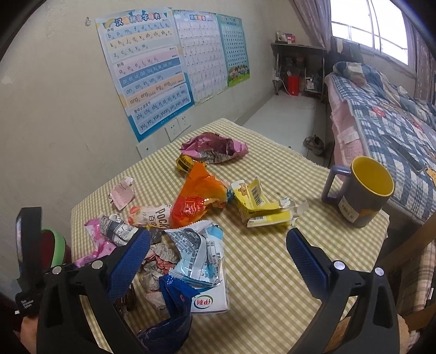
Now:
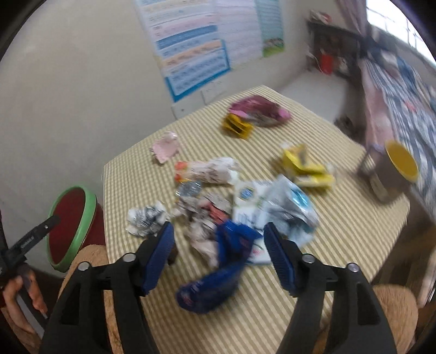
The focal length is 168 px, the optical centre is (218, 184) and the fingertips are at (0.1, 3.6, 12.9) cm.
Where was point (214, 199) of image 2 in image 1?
[159, 250]
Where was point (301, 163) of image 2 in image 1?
[253, 202]
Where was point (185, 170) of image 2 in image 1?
[138, 214]
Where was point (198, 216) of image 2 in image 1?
[148, 267]
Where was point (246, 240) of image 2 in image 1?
[182, 294]
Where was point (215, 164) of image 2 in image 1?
[164, 209]
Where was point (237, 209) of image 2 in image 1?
[180, 259]
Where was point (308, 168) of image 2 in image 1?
[260, 208]
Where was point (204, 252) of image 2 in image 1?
[152, 303]
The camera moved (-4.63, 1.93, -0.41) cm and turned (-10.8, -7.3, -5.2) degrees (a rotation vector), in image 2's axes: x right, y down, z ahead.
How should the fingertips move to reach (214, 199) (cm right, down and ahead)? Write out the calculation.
Same point in image 1: (159, 250)
Lens distortion: too large to triangulate
Estimated depth ≈ 20.2 cm
Right of the camera = (x - centre x) * depth / focal length = (214 - 218) * 20.2 / 168 = -0.5 cm
Down from the camera = (y - centre y) * depth / focal length = (199 - 184) * 20.2 / 168 = 1.8 cm
From the fingertips = (right, down, depth) - fingertips = (-0.5, 1.8, 20.2) - (0.1, 3.6, 12.9) = (-0.6, -1.8, 7.3) cm
Would the fingertips close on that exact spot? no
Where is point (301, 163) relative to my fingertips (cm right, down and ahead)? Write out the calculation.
Same point in image 1: (253, 202)
Lens distortion: too large to triangulate
Estimated depth ≈ 22.5 cm
Right of the camera ≈ 12.3 cm
Down from the camera ≈ -3.0 cm
From the fingertips = (right, down, depth) - fingertips = (12.3, -3.0, 22.5) - (0.1, 3.6, 12.9) = (12.2, -6.6, 9.6) cm
Would the fingertips close on that exact spot? no
